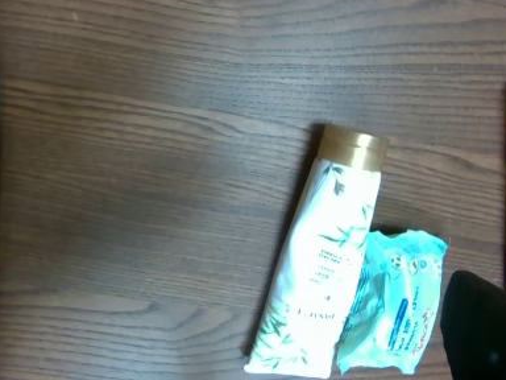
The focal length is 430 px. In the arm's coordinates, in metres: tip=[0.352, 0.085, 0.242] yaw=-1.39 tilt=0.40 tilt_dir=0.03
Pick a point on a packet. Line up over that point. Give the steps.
Packet: at (388, 329)
Where the gripper would land: (189, 168)
Offset right in the picture ≈ 0.154 m
Offset up in the picture ≈ -0.122 m
Picture right, in the arm's axes = (cos(yaw), sin(yaw)) = (cos(-1.39), sin(-1.39)) = (0.180, -0.984)
Picture up, in the arm's axes = (-sin(yaw), cos(yaw)) = (0.984, 0.180)
Move = offset right × picture right + offset up × picture up = 0.154 × (0.180, -0.984) + (-0.122) × (0.984, 0.180) = (-0.092, -0.173) m
Target = tip + move = (0.352, 0.085) + (-0.092, -0.173) = (0.260, -0.088) m
Length of the move = √((-0.092)² + (-0.173)²) = 0.196 m
Lined up already (within 0.02 m)? 0.196 ≥ 0.02, so no
